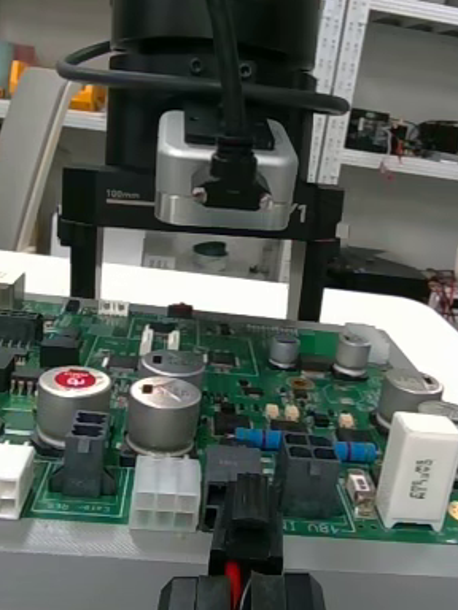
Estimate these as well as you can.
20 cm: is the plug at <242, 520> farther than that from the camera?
no
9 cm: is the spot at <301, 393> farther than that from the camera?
yes
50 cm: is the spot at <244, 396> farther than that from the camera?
no
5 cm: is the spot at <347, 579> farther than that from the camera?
yes
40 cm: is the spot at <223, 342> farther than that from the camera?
no
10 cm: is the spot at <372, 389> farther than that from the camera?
yes
